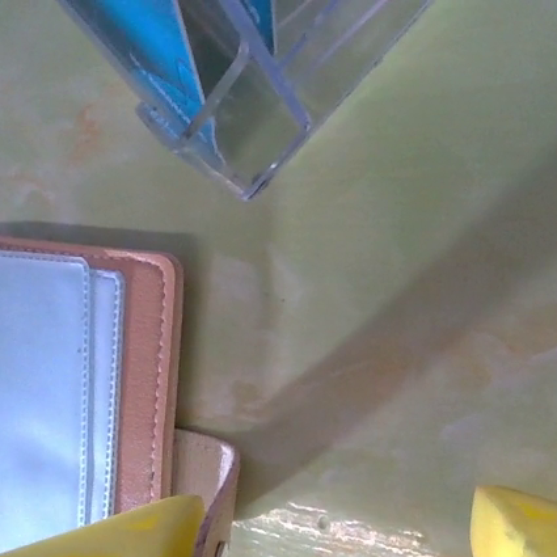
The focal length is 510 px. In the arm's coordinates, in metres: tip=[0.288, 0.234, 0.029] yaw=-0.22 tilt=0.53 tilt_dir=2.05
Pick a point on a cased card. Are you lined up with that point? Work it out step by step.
Cased card: pixel (188, 66)
Going straight down, the gripper lands at: (365, 484)
Gap right in the picture ≈ -0.019 m
Gap up in the picture ≈ 0.079 m
Picture right, in the arm's axes = (cos(yaw), sin(yaw)) = (cos(-0.22), sin(-0.22)) = (0.976, -0.218)
Picture up, in the arm's axes = (-sin(yaw), cos(yaw)) = (0.218, 0.976)
Move = gap right × picture right + gap up × picture up = -0.019 × (0.976, -0.218) + 0.079 × (0.218, 0.976) = (-0.001, 0.081) m
Target = tip + move = (0.288, 0.234) + (-0.001, 0.081) = (0.287, 0.315) m
Length of the move = √((-0.001)² + 0.081²) = 0.081 m
Lined up (within 0.02 m)? 0.081 ≥ 0.02, so no
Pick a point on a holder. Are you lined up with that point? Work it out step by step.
Holder: pixel (24, 393)
Going straight down, the gripper lands at: (365, 484)
Gap right in the picture ≈ -0.089 m
Gap up in the picture ≈ 0.018 m
Picture right, in the arm's axes = (cos(yaw), sin(yaw)) = (cos(-0.22), sin(-0.22)) = (0.976, -0.218)
Picture up, in the arm's axes = (-sin(yaw), cos(yaw)) = (0.218, 0.976)
Move = gap right × picture right + gap up × picture up = -0.089 × (0.976, -0.218) + 0.018 × (0.218, 0.976) = (-0.083, 0.037) m
Target = tip + move = (0.288, 0.234) + (-0.083, 0.037) = (0.205, 0.271) m
Length of the move = √((-0.083)² + 0.037²) = 0.091 m
Lined up (within 0.02 m)? 0.091 ≥ 0.02, so no
